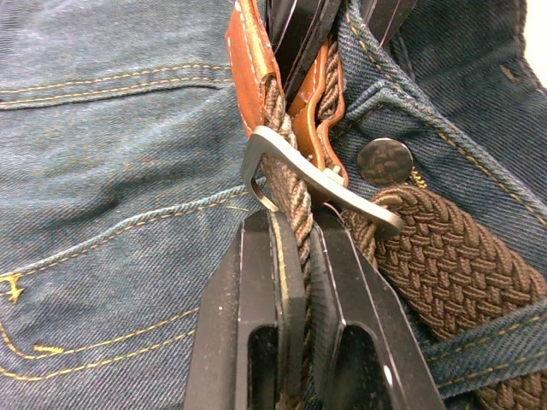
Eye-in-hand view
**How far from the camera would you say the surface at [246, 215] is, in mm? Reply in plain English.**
Measured from the camera, the surface at [246, 215] is 108 millimetres away.

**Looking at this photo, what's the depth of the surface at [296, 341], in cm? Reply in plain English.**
The surface at [296, 341] appears at a camera distance of 6 centimetres.

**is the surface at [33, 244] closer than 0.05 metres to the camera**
No

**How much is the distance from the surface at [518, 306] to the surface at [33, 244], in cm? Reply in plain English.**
Straight-line distance, the surface at [518, 306] to the surface at [33, 244]: 14 centimetres.

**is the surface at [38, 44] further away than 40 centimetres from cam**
No

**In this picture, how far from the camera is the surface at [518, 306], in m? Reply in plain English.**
The surface at [518, 306] sits 0.07 metres from the camera.

